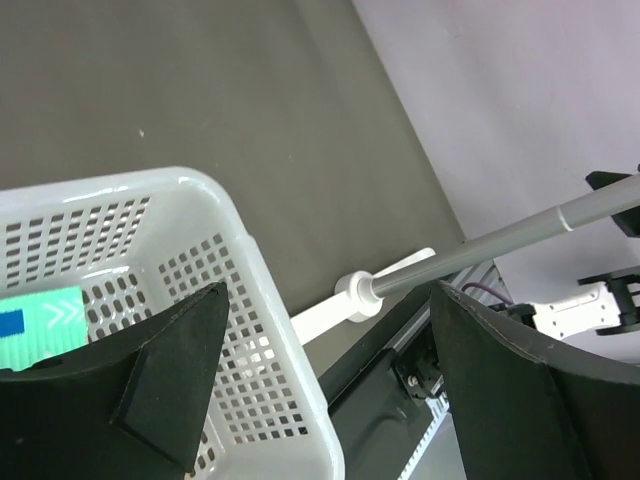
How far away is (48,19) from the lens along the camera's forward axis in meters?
0.34

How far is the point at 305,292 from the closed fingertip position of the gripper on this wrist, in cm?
30.1

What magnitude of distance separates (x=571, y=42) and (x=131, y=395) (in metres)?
0.75

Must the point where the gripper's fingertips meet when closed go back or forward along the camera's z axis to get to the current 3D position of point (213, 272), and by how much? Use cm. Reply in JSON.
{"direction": "forward", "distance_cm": 14.0}

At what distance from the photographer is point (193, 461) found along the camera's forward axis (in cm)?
11.3

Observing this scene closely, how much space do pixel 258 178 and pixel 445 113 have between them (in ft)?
1.50

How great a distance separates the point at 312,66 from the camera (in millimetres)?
585

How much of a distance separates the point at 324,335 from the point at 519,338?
0.37 m

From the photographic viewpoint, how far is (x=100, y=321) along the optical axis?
11.55 inches

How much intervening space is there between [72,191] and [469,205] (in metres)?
0.71

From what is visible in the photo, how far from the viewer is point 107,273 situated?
30.7 centimetres

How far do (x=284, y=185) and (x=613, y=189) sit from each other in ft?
1.06

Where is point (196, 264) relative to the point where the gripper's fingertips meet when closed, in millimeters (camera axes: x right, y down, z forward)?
(-99, -1, 148)

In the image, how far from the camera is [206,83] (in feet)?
1.44

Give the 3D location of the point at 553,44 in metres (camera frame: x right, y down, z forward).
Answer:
(0.361, -0.310, 0.611)

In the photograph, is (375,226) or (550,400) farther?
(375,226)

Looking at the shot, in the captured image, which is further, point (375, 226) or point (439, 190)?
point (439, 190)

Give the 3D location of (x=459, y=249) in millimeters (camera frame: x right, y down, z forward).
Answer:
(126, 8, 365)

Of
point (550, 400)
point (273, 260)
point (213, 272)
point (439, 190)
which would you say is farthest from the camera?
point (439, 190)

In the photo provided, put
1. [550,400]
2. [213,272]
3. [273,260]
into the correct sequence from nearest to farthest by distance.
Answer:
[550,400] → [213,272] → [273,260]

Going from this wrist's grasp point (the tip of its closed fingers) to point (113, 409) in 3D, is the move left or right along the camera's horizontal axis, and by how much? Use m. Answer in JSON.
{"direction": "left", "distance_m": 0.040}

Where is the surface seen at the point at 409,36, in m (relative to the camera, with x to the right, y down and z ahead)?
(0.159, -0.384, 0.730)

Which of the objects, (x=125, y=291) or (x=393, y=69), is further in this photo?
(x=393, y=69)

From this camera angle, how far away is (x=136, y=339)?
0.09 metres

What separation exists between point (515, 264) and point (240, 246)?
66.9 cm

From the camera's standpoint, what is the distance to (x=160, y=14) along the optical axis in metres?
0.42

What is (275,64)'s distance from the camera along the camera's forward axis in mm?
527
